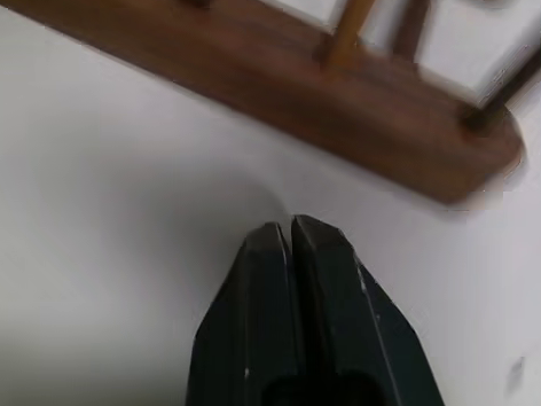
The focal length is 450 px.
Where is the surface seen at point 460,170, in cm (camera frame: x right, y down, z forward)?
(4.5, -0.8, 11.1)

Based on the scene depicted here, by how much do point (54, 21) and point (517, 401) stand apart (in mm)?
146

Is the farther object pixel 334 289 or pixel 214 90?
pixel 214 90

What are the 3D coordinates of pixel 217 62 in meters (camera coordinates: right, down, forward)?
(-0.013, -0.034, 0.110)

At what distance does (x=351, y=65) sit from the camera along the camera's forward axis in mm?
109

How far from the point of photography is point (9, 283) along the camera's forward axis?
89mm

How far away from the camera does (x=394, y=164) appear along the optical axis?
11.4cm

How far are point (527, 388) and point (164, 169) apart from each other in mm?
98

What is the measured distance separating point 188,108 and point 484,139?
7.2 cm

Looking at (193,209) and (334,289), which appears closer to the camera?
(334,289)

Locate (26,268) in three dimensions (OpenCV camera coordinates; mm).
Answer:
(-51, 14, 91)

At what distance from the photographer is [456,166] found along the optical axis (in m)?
0.111

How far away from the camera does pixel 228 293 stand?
0.069m

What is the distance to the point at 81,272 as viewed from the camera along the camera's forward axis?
93 mm

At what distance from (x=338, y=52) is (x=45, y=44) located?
7.6cm

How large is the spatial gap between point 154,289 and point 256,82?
0.179 ft

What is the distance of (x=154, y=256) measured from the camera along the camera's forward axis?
97 millimetres

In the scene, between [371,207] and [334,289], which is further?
[371,207]

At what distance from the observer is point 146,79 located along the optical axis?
0.383 feet

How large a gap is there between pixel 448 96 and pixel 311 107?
0.115 ft

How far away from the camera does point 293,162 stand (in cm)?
11.4
